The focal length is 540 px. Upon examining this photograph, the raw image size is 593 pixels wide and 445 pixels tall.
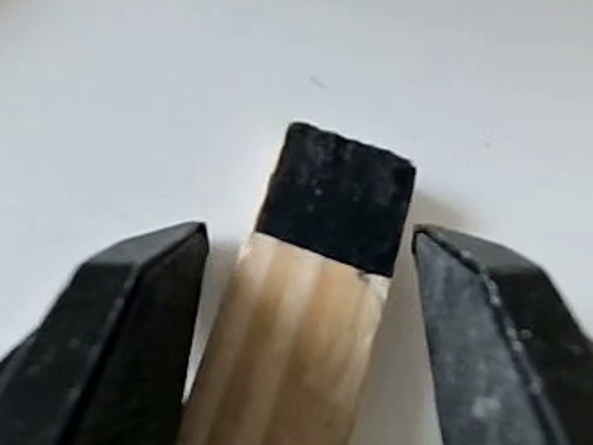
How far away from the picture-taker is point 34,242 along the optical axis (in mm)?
94

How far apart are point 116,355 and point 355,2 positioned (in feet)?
0.284

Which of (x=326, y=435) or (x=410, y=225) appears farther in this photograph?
(x=410, y=225)

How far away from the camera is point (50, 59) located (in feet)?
0.335

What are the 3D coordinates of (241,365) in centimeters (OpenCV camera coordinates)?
(-0.8, 2.2, 8.4)

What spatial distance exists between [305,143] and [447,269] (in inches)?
1.29

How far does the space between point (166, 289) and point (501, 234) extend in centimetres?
6.5

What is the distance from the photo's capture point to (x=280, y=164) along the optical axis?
0.309 ft

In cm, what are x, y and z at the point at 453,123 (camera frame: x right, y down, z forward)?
(3.2, -2.0, 11.0)

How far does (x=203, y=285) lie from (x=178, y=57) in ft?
0.147

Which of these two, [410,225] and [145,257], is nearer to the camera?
[145,257]

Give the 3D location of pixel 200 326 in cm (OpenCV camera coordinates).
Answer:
(-1.7, 1.9, 9.8)

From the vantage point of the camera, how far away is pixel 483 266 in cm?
7.6

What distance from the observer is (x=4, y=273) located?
0.302 feet

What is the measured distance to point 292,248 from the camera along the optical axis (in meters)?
0.090

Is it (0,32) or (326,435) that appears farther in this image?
(0,32)

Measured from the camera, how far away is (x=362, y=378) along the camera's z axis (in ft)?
0.277

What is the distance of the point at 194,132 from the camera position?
0.339 feet

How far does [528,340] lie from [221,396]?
45 mm

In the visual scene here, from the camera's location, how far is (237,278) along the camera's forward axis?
89 mm
